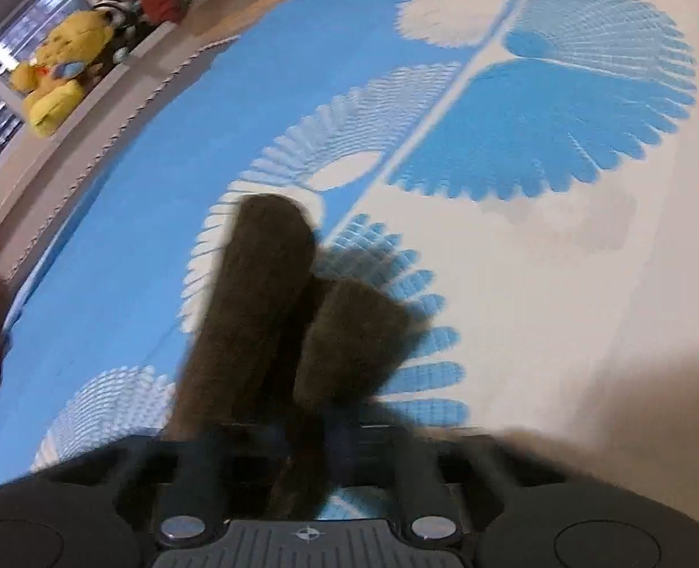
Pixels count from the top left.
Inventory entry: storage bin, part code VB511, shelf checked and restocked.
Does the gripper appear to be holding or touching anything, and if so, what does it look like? It seems to be at or touching a dark brown, soft-looking folded cloth item, though blur makes a firm grip hard to confirm.
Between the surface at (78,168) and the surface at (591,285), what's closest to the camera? the surface at (591,285)
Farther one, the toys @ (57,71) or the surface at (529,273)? the toys @ (57,71)
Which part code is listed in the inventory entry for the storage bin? The part code listed is VB511.
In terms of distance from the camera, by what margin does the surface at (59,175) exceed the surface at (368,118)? roughly 55.3 cm
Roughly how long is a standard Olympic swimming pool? 50 metres
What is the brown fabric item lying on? It is lying on a blue and white patterned sheet or cloth.
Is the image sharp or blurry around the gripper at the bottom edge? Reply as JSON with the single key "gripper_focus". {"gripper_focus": "blurry"}
